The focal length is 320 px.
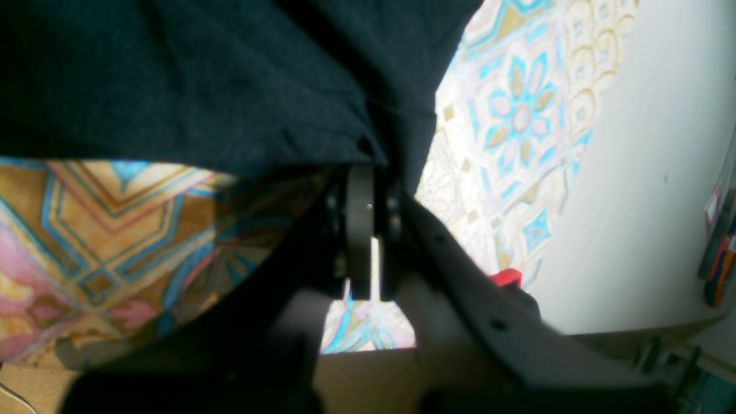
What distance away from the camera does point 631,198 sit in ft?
0.997

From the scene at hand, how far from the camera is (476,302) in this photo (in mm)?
63

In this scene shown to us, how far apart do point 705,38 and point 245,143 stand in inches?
17.53

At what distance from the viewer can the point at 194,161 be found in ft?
0.348

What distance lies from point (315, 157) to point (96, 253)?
0.082m

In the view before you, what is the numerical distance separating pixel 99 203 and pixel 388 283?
9.9 cm

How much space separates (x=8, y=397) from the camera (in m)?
0.108

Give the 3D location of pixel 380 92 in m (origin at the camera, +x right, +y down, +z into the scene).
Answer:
(0.005, -0.045, 0.125)

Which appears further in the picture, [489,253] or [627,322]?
[627,322]

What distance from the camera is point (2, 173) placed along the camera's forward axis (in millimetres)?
91

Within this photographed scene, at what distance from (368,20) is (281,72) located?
0.037 m

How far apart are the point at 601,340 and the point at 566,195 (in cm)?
24.2

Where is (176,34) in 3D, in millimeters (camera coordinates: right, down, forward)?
(-56, -50, 91)

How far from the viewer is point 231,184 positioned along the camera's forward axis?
120 mm

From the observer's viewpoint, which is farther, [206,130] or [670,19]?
[670,19]

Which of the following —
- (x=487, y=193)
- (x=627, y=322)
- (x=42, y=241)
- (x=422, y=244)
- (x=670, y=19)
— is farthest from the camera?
(x=627, y=322)

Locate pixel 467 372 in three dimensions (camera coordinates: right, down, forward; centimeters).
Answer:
(1.9, 3.2, 6.0)

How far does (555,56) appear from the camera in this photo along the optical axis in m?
0.194

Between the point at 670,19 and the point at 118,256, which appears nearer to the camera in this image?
the point at 118,256

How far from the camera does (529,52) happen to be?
0.181 meters

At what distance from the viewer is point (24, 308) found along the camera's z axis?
10.3cm

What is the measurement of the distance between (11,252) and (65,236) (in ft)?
0.049

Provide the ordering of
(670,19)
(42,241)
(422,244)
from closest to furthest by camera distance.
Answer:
(422,244)
(42,241)
(670,19)
